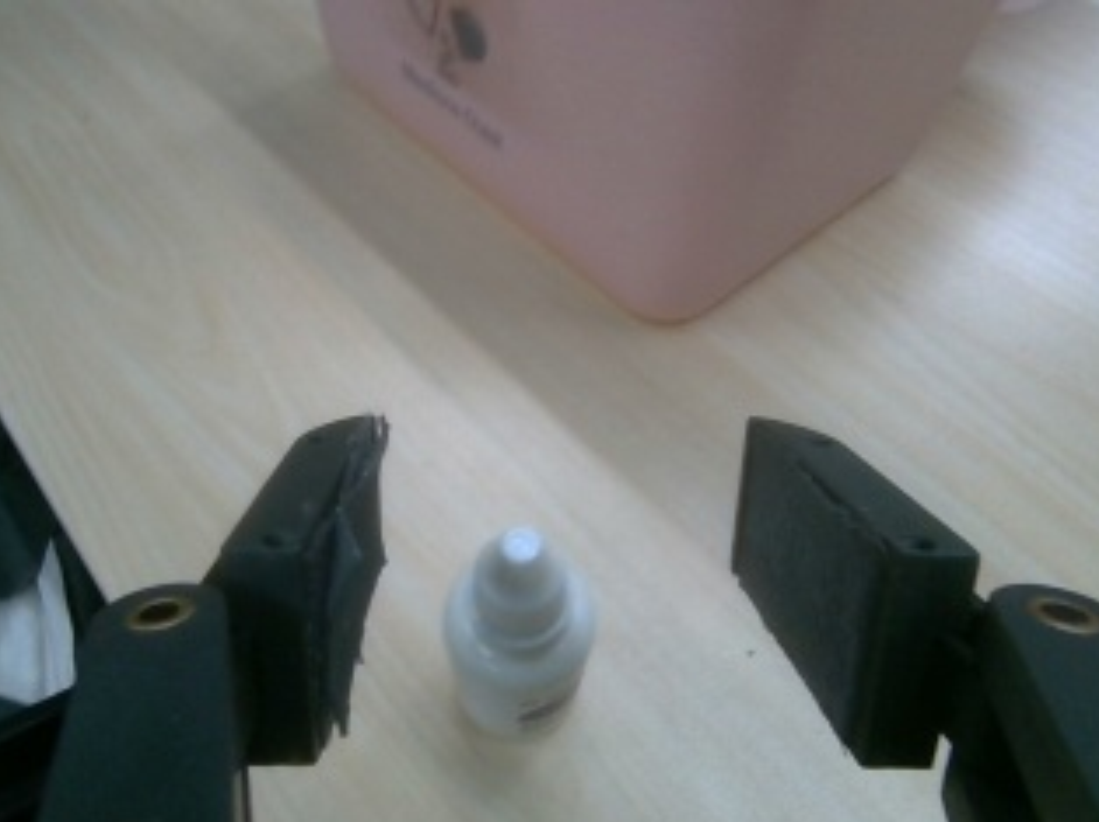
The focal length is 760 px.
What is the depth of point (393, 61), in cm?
28.2
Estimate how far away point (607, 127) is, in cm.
21.2
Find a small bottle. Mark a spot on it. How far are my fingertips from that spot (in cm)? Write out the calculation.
Where the fingertips would meet: pixel (548, 464), depth ≈ 11.2 cm
Small bottle: pixel (519, 613), depth ≈ 12.7 cm
Ahead = object depth − fingertip depth = 12.7 − 11.2 = 1.5 cm
Right of the fingertips ≈ -0.4 cm
Down from the fingertips ≈ 2.6 cm
Straight-line distance = √(ahead² + right² + down²) = √(1.5² + (-0.4)² + 2.6²) = 3.0 cm
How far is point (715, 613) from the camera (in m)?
0.202
